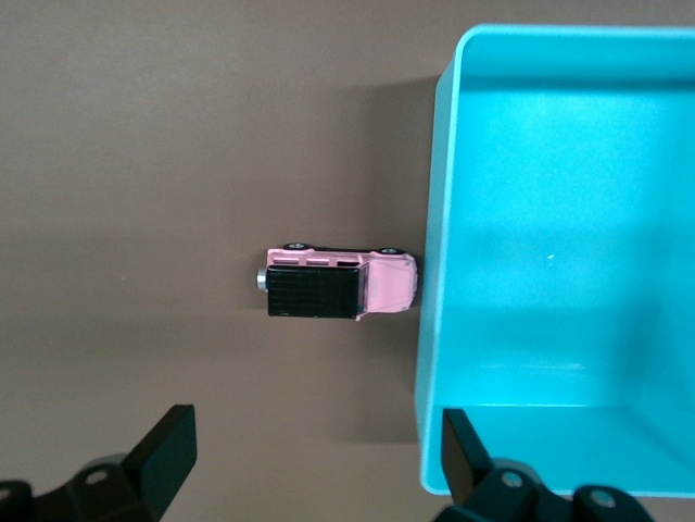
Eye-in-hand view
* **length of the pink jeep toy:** 0.132 metres.
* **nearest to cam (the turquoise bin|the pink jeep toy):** The pink jeep toy.
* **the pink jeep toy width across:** 0.057 metres.
